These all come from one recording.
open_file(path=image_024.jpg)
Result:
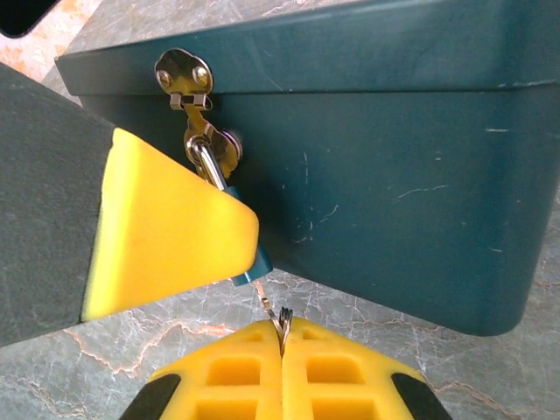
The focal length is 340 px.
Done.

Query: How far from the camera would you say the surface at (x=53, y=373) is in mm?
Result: 252 millimeters.
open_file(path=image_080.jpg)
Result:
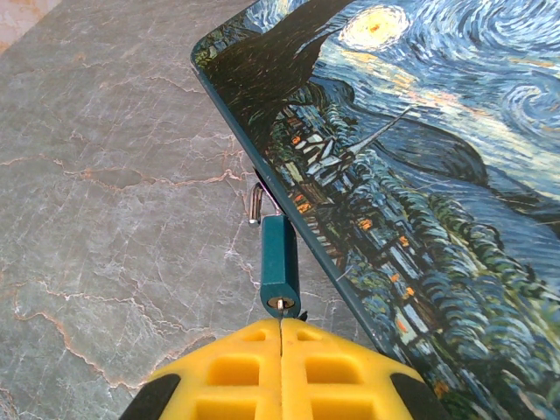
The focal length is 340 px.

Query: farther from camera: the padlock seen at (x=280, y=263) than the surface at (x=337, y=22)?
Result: No.
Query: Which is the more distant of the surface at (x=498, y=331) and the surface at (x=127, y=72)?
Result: The surface at (x=127, y=72).
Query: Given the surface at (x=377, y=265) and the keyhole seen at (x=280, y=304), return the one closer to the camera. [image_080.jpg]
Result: The surface at (x=377, y=265).
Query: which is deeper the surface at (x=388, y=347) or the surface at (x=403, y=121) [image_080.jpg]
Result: The surface at (x=403, y=121).
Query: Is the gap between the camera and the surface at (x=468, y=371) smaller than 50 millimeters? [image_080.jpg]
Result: No.
